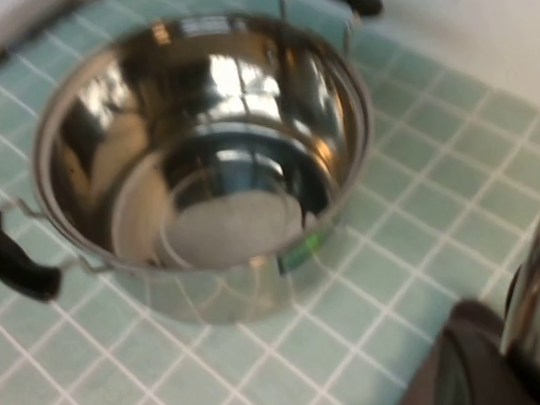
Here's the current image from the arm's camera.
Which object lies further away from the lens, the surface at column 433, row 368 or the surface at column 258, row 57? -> The surface at column 258, row 57.
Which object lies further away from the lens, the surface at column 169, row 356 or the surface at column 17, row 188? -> The surface at column 17, row 188.
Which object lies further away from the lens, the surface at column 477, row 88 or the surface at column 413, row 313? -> The surface at column 477, row 88.
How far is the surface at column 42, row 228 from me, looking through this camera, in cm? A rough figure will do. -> 54 cm.
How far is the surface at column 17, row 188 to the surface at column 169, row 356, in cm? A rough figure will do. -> 23 cm.
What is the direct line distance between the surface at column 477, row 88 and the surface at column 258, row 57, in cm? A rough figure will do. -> 22 cm.
